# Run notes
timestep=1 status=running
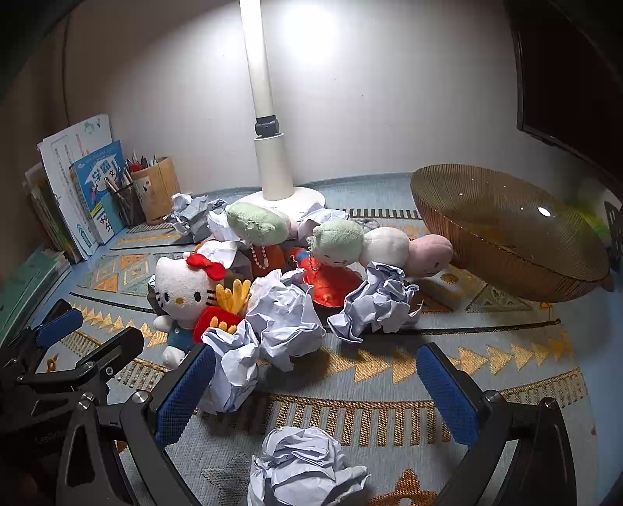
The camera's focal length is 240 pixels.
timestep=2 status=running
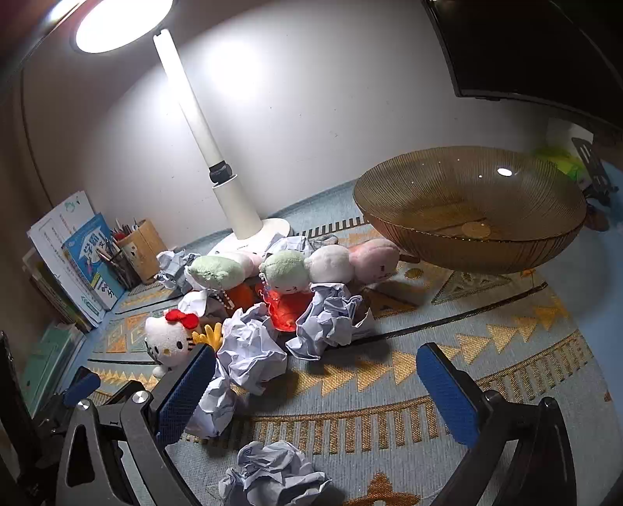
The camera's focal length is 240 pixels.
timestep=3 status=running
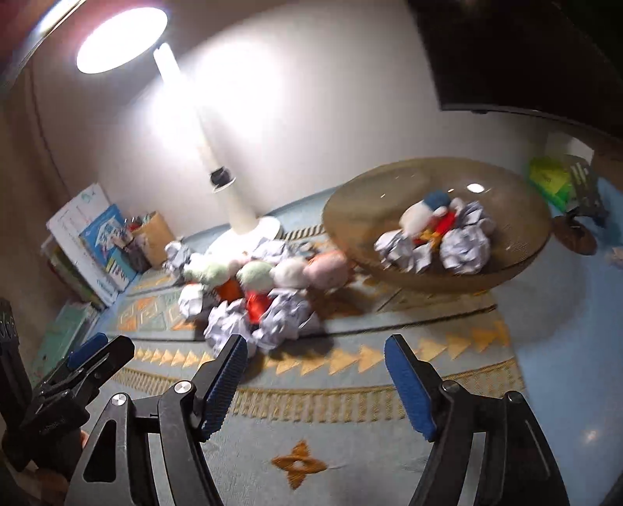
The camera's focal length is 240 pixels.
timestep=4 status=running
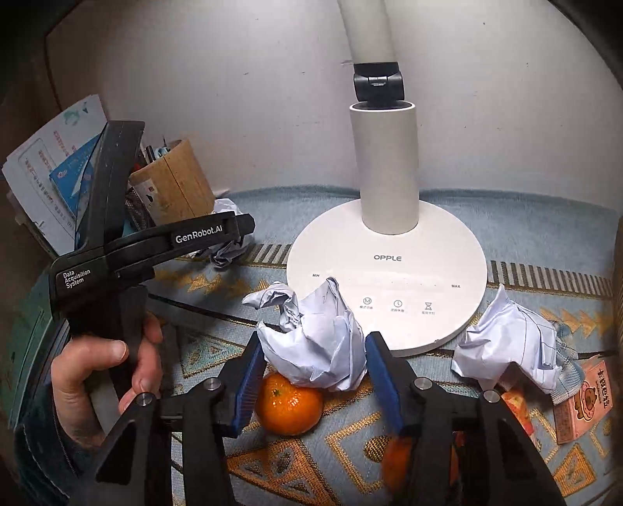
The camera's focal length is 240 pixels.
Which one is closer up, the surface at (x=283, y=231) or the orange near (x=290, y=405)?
the orange near (x=290, y=405)
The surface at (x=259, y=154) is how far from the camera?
approx. 253 mm
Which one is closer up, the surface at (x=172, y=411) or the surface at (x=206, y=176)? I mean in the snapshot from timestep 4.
the surface at (x=172, y=411)
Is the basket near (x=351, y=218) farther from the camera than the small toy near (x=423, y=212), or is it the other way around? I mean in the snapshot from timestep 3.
the basket
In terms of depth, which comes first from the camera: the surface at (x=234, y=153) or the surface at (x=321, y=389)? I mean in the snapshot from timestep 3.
the surface at (x=321, y=389)
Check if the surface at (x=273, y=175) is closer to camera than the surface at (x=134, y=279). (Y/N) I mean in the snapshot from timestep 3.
Y
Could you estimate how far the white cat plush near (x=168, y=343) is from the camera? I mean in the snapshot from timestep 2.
approx. 167 mm
